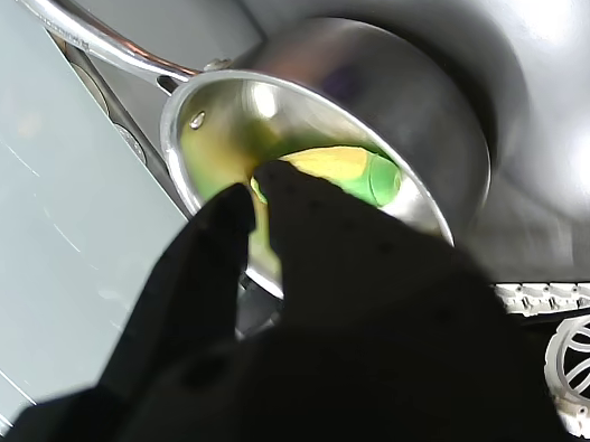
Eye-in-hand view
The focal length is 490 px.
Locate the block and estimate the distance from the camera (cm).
I can't tell, because I don't see any block.
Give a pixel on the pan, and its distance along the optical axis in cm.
(x=418, y=113), 23 centimeters
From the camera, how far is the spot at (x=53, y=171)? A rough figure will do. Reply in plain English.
It's roughly 48 centimeters from the lens.
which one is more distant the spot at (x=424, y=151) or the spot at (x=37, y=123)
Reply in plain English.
Looks like the spot at (x=37, y=123).
